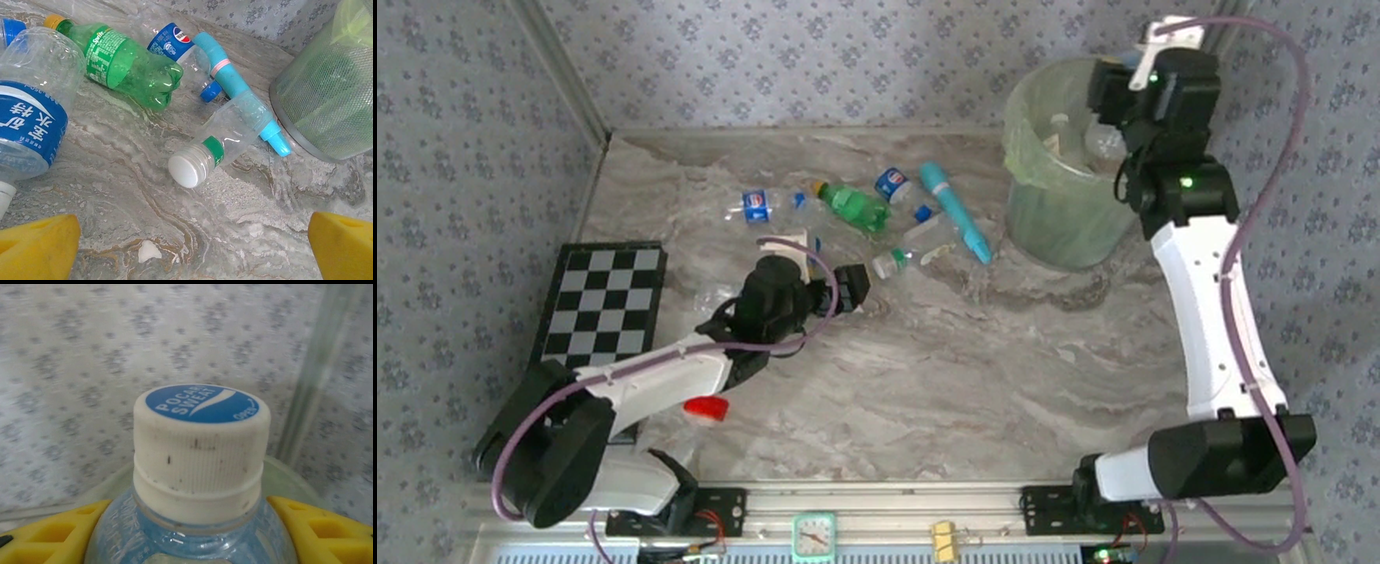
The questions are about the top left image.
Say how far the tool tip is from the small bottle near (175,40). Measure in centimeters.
That's about 26.2 cm.

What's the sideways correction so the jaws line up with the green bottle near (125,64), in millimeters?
Roughly 70 mm left.

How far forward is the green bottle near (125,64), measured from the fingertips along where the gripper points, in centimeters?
Close to 17.9 cm.

